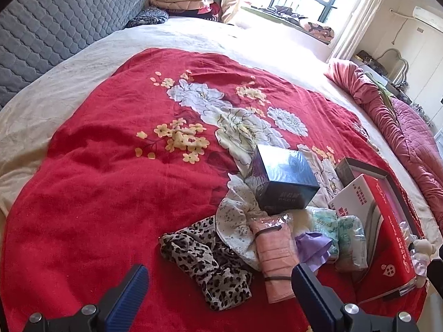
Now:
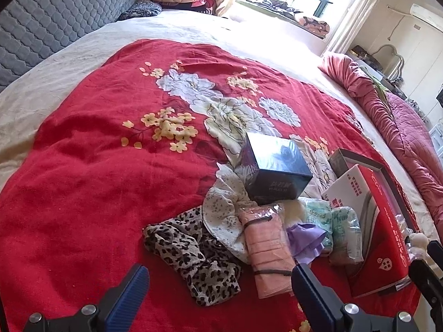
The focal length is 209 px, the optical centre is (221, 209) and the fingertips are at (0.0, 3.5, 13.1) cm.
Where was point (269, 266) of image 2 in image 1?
[279, 272]
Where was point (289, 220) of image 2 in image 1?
[298, 229]
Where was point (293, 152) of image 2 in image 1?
[301, 163]
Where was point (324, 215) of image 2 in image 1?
[331, 223]
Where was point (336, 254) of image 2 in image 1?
[342, 261]
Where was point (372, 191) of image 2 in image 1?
[377, 199]
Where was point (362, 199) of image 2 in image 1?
[366, 208]
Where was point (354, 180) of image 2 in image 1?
[359, 189]
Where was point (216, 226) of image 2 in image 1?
[229, 235]
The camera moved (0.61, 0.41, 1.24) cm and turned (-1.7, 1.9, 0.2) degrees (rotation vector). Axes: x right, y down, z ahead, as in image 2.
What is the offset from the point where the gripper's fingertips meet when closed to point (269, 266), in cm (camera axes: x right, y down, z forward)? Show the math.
Match in image 1: (279, 272)
Lens distortion: small
Without the rotation = (279, 272) rotated by (1.7, -1.9, -0.2) degrees = (271, 265)
Parallax in x = 271 - 269 = 2 px, too small to triangulate
Depth ≈ 18.3 cm
Right of the camera ≈ 4.4 cm
Down from the camera ≈ 5.1 cm
Offset = (right, down, depth) - fingertips = (4.4, 5.1, 18.3) - (0.0, 3.5, 13.1) = (4.4, 1.6, 5.2) cm
Would the fingertips close on that exact spot? no
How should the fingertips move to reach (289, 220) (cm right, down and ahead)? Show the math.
Match in image 1: (298, 229)
Lens distortion: small
Without the rotation = (298, 229) rotated by (1.7, -1.9, -0.2) degrees = (290, 222)
Parallax in y = 222 - 220 = 2 px, too small to triangulate
Depth ≈ 23.1 cm
Right of the camera ≈ 7.8 cm
Down from the camera ≈ 1.2 cm
Offset = (right, down, depth) - fingertips = (7.8, 1.2, 23.1) - (0.0, 3.5, 13.1) = (7.8, -2.3, 10.0) cm
Would the fingertips close on that exact spot? no
